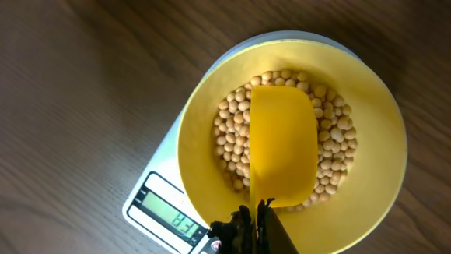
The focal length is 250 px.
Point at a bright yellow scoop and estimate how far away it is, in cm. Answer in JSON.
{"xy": [284, 135], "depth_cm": 11.9}
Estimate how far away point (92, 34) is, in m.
0.21
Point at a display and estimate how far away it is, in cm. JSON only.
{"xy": [159, 207], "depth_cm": 21.6}
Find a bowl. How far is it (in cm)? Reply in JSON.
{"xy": [329, 227], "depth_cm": 15.2}
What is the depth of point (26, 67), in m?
0.22
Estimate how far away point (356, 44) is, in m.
0.20
